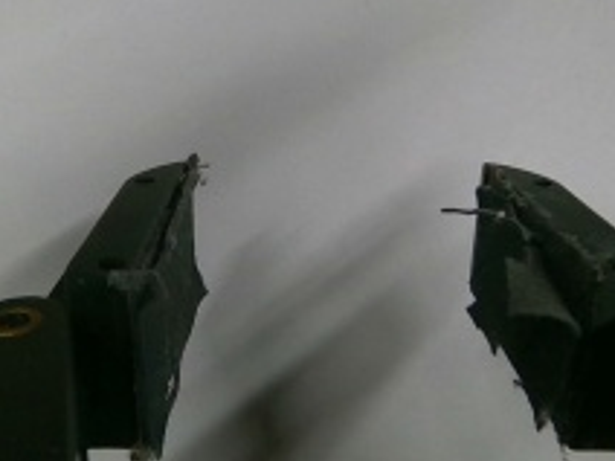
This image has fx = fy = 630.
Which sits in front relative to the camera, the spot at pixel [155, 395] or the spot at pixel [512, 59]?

the spot at pixel [155, 395]

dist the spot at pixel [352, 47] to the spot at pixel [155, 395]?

97 mm

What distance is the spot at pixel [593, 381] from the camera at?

75 mm

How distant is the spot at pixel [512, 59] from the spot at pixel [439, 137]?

31 mm

